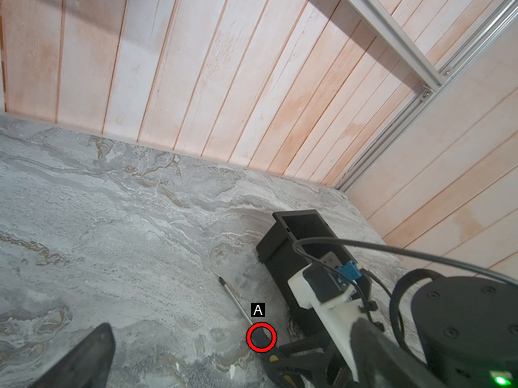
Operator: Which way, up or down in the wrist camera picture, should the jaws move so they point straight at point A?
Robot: down
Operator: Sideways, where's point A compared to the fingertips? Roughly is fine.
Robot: right: 3 centimeters
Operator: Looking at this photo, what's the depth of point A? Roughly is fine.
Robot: 29 centimeters
